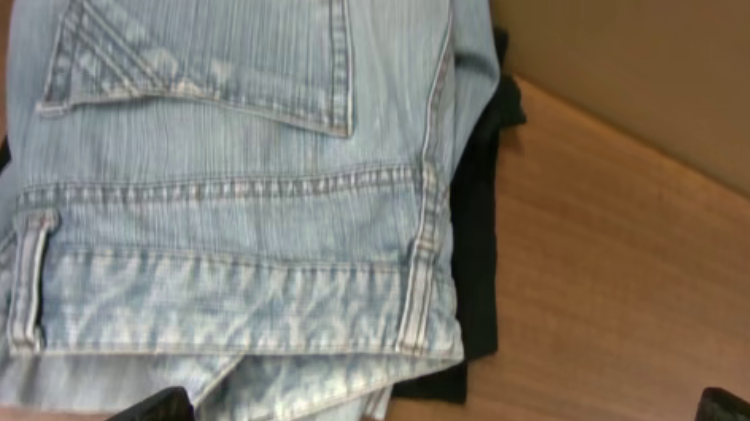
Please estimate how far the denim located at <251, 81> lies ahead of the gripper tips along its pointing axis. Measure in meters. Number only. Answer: 0.169
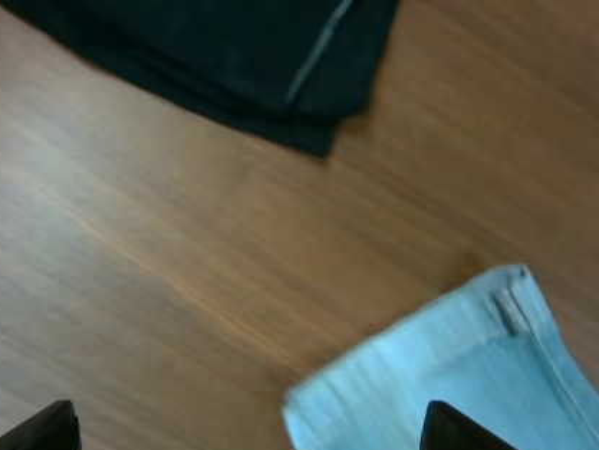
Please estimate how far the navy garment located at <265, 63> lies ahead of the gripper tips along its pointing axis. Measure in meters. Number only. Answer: 0.240
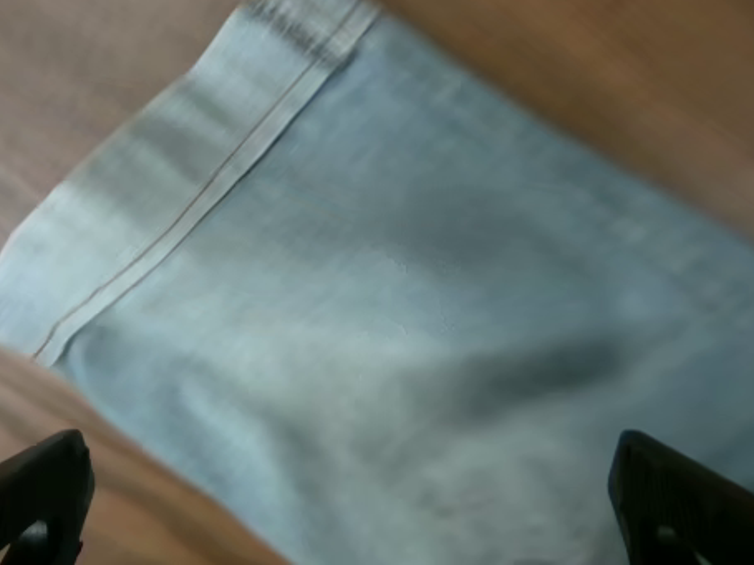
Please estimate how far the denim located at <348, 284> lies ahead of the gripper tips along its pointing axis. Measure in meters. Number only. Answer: 0.108
